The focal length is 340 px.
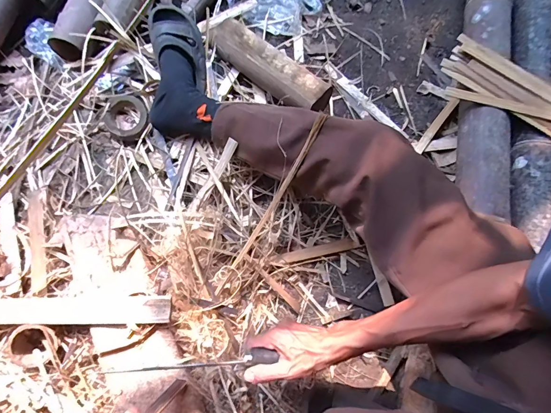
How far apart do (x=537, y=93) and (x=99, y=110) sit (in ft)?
2.789

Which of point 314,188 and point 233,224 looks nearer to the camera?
point 314,188

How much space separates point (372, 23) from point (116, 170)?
70.7cm

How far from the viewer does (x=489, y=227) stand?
0.455 metres

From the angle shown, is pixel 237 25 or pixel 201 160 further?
pixel 237 25

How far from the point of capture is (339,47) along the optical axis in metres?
0.829

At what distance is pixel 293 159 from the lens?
564 mm

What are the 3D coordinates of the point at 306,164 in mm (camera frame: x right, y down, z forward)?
(48, -67, 546)

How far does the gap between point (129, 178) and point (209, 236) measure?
0.221 meters

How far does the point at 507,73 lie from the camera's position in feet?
2.078

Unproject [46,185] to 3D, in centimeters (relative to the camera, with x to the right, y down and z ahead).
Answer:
(-44.8, -4.1, 66.7)

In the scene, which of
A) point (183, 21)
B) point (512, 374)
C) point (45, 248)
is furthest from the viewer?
point (183, 21)

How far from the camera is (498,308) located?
37.2 centimetres

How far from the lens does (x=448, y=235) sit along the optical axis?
451 mm

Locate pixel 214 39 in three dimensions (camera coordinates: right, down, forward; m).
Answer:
(-0.134, -0.369, 0.757)

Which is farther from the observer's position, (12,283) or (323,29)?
(323,29)

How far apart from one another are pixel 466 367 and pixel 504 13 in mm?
693

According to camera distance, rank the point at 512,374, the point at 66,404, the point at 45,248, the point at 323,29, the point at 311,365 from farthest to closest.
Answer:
the point at 323,29
the point at 45,248
the point at 66,404
the point at 311,365
the point at 512,374

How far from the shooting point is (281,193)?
1.898 feet

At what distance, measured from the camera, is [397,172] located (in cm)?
47.4

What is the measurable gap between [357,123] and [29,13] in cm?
78.7

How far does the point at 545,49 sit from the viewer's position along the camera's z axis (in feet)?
2.233

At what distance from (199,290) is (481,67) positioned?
0.655 m
